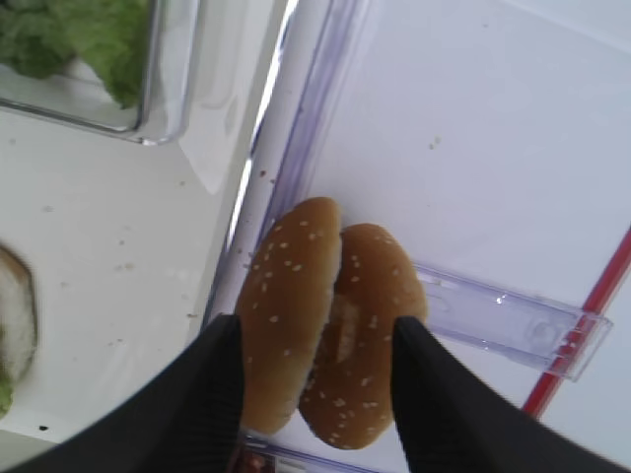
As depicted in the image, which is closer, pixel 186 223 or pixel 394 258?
pixel 394 258

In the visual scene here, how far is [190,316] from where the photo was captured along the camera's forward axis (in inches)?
9.85

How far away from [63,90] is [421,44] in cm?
15.5

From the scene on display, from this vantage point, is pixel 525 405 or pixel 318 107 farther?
pixel 525 405

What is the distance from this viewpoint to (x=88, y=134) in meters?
0.218

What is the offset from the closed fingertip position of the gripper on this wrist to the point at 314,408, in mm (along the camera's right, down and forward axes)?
(-1, 35, 56)

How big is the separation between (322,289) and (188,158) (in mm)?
106

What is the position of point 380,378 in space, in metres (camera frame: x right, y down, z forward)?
(0.011, 0.028, 0.087)

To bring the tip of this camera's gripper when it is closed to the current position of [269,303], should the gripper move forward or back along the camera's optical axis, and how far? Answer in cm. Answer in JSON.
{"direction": "forward", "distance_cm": 3.4}

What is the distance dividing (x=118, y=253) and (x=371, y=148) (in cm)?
13.3

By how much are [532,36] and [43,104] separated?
0.691ft

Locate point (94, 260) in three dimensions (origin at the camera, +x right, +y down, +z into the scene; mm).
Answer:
(-111, 19, 240)

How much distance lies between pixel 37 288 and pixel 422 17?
224mm

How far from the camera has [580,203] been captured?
22.5 cm

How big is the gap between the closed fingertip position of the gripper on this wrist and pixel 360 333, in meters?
0.045

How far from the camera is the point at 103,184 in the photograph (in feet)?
0.741

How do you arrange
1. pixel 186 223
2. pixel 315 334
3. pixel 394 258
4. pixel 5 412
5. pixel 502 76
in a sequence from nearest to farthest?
pixel 315 334 → pixel 394 258 → pixel 502 76 → pixel 186 223 → pixel 5 412

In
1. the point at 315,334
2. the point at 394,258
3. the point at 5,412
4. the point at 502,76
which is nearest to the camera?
the point at 315,334

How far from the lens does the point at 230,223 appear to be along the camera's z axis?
0.232m

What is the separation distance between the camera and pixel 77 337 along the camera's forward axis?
256 millimetres

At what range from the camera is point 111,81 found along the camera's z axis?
0.186 metres

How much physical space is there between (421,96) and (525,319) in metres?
0.127

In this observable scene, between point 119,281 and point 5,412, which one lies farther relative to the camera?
point 5,412

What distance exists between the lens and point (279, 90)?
21.0cm

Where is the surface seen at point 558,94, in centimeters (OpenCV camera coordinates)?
(10.3, -5.4, 20.7)

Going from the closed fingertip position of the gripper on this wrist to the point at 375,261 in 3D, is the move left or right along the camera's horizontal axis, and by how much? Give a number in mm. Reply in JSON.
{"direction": "right", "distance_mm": 20}

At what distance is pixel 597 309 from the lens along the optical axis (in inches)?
9.62
